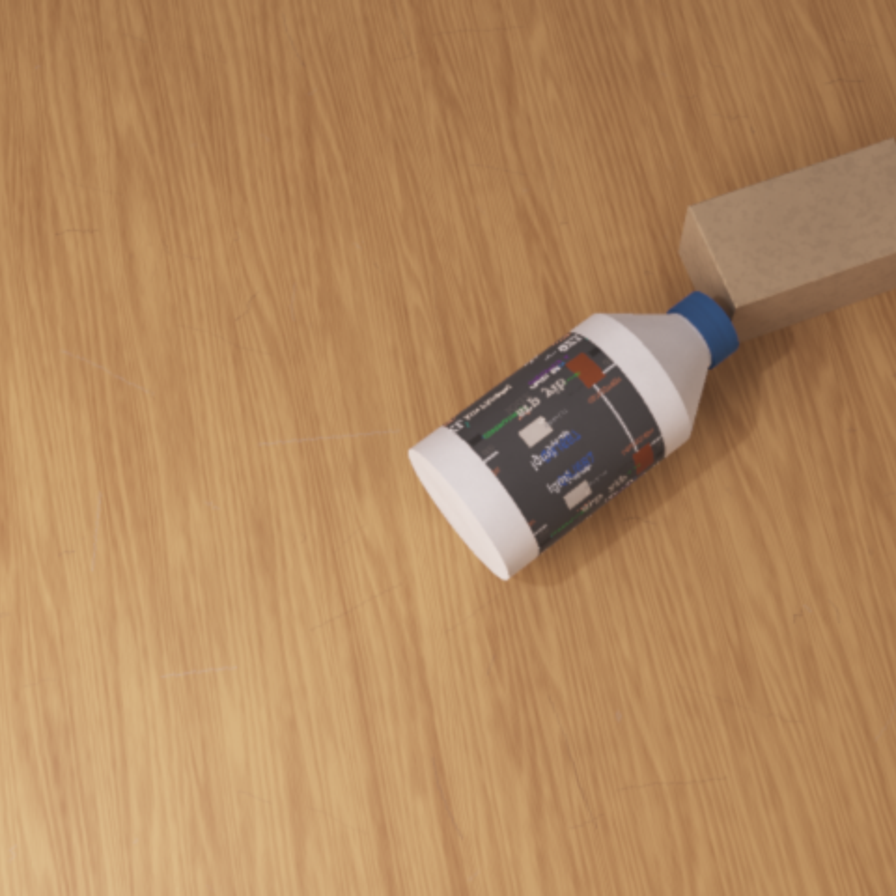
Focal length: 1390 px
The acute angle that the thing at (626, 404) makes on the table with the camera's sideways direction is 38°.
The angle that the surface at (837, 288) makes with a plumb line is 0°.
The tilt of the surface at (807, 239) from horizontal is 0°.
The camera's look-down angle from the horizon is 70°.
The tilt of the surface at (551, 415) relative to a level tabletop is 1°.
